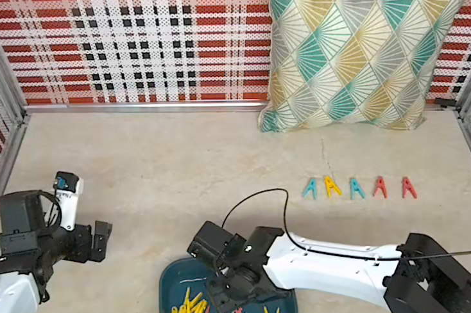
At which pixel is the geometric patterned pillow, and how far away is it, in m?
(363, 54), 0.956 m
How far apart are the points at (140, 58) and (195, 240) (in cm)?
62.1
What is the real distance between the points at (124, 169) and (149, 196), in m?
0.103
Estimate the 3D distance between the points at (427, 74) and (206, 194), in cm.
57.1
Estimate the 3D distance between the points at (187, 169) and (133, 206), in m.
0.152
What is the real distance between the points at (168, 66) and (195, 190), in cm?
34.9
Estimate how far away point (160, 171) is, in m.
1.105
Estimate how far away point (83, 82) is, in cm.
124.4
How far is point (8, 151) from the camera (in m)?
1.216
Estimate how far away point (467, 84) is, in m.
1.228
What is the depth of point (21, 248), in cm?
66.2
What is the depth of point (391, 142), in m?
1.181
